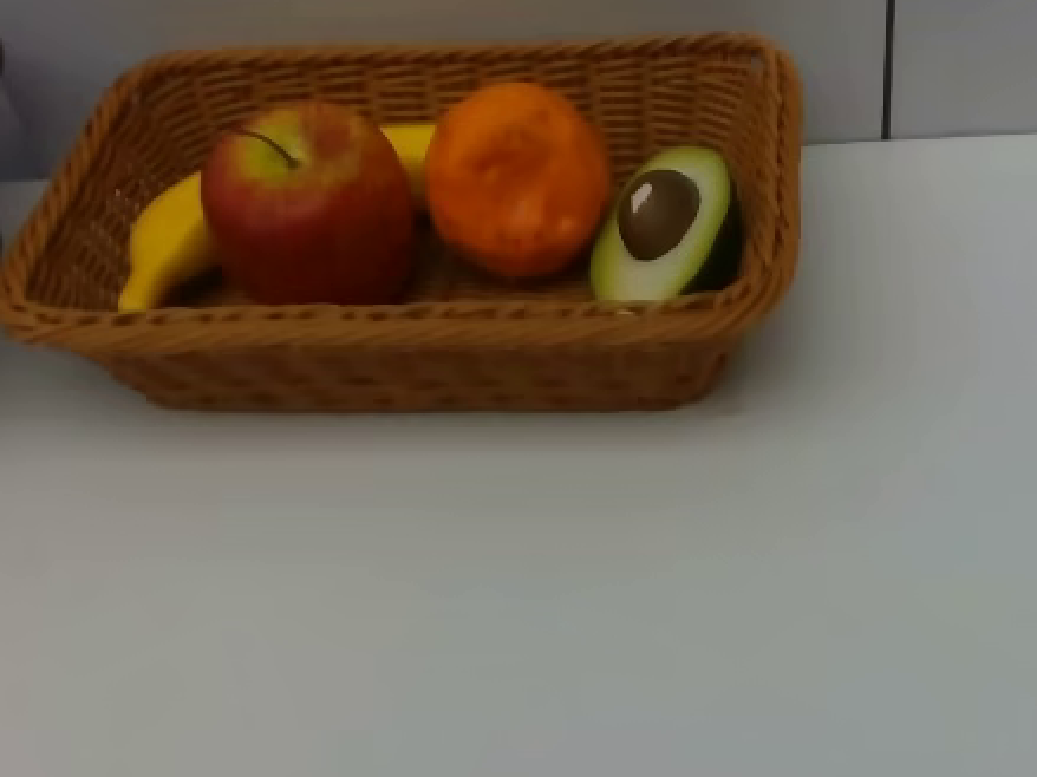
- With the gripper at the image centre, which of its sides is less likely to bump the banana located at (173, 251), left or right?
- right
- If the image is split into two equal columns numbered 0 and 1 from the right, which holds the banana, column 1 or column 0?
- column 1
